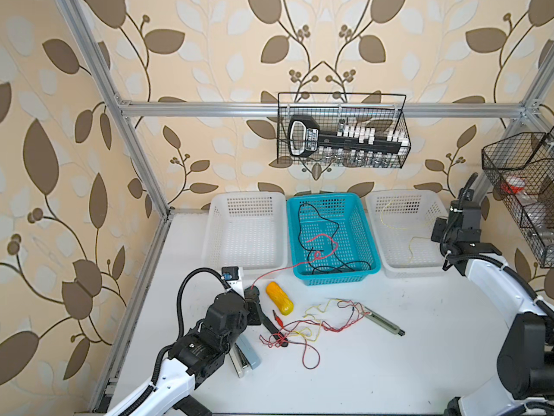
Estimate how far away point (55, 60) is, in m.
0.719
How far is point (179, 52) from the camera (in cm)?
82.8
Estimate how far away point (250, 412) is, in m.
0.787
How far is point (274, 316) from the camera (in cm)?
94.7
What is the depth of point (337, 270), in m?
1.052
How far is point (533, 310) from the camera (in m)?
0.480
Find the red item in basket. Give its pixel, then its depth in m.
(505, 187), 0.831 m
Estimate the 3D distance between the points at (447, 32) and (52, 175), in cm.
101.0
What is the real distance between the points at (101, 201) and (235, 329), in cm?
60.1
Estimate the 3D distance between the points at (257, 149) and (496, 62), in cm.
70.6
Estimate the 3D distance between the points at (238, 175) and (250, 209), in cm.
12.7
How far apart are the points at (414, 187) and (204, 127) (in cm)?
77.0
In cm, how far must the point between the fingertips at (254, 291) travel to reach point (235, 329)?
19.5
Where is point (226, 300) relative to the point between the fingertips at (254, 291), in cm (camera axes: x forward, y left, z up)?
-20.5, 2.8, 1.4
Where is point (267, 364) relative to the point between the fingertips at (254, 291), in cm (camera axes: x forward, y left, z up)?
5.1, -3.0, -20.5
